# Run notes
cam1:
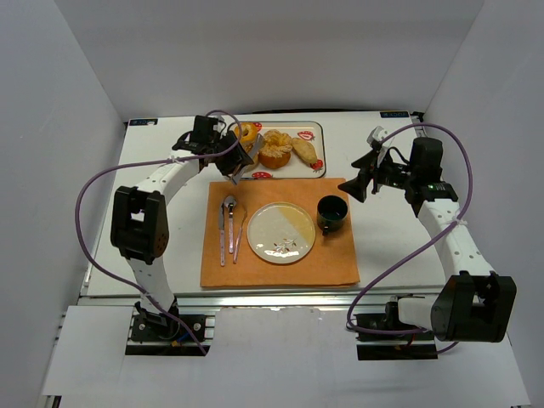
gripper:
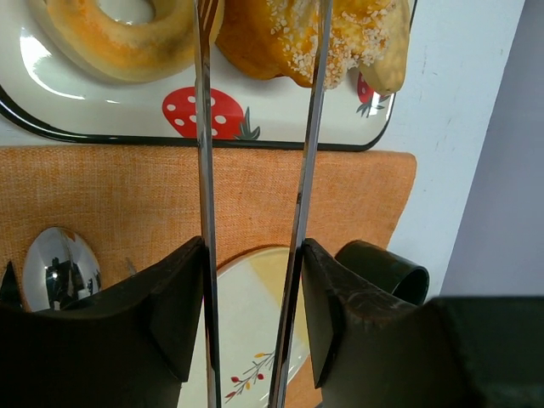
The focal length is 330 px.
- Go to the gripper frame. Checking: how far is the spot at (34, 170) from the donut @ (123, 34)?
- approx. 8.9 centimeters
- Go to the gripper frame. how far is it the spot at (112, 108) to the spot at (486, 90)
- approx. 59.3 centimeters
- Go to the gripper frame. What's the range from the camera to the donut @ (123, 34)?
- approx. 16.2 centimeters
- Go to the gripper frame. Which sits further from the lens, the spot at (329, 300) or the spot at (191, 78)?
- the spot at (191, 78)
